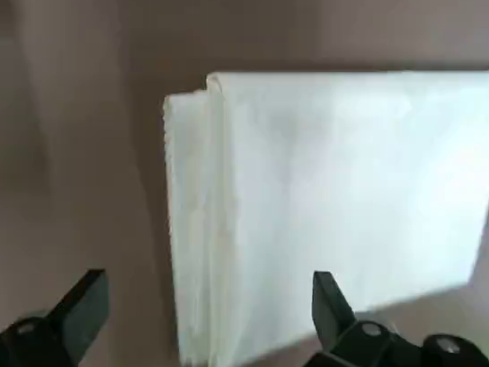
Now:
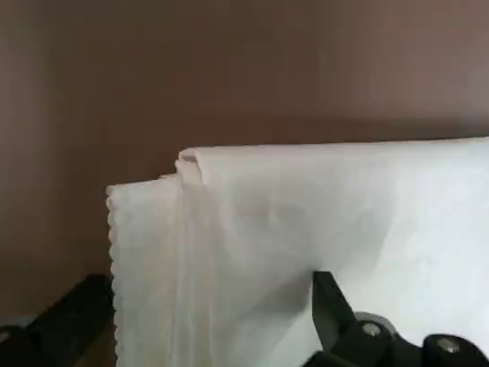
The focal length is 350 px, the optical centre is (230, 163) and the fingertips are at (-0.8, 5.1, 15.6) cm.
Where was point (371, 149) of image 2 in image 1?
[327, 77]
